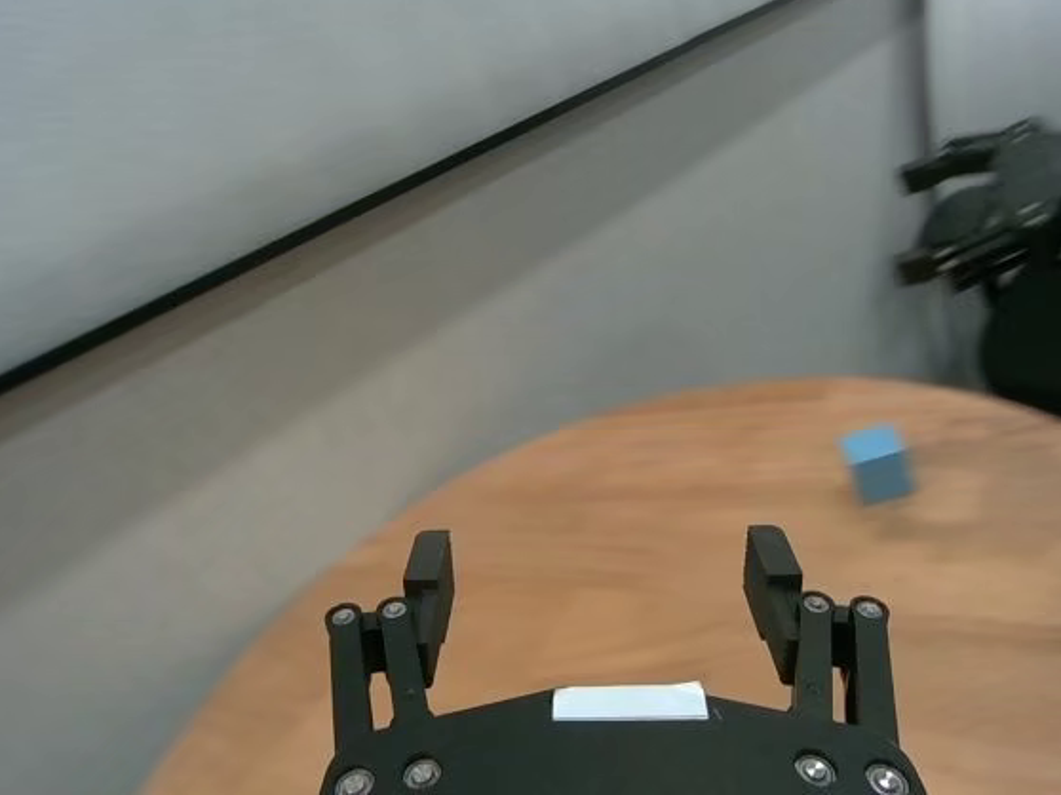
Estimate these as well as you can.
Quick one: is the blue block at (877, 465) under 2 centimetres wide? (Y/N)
N
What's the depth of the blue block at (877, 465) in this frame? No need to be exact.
About 41 centimetres from the camera.
